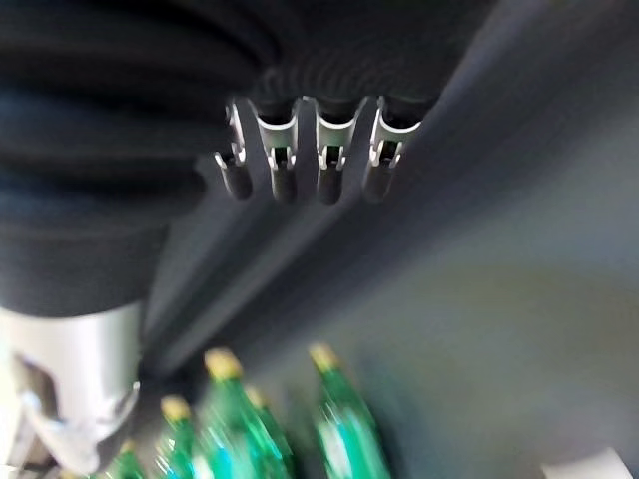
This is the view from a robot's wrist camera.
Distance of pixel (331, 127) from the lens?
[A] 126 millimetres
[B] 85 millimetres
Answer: A
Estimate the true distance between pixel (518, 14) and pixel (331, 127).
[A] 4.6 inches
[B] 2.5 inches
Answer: A
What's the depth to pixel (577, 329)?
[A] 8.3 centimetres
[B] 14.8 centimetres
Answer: B
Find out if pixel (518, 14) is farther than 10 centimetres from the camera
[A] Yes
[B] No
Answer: A
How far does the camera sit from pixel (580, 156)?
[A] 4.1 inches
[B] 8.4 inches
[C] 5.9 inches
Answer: C
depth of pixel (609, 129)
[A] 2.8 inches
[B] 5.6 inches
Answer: B
